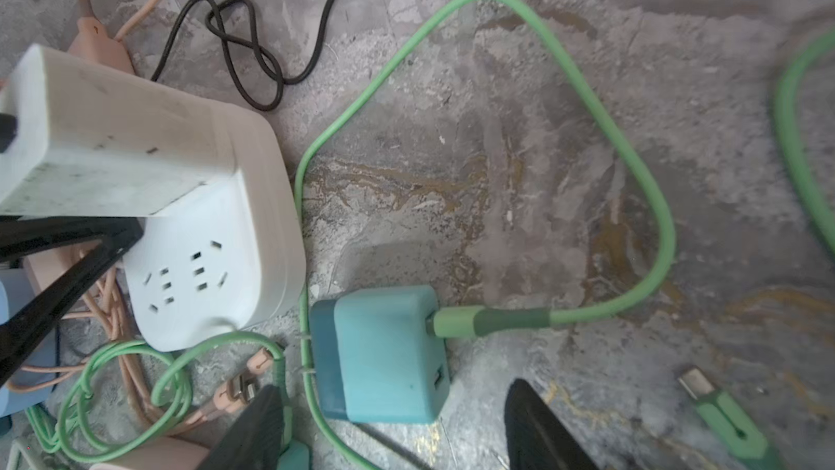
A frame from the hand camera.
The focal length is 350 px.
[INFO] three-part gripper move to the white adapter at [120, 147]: 7.7 cm to the left, 5.5 cm up, 3.9 cm forward
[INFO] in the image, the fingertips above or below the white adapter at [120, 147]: below
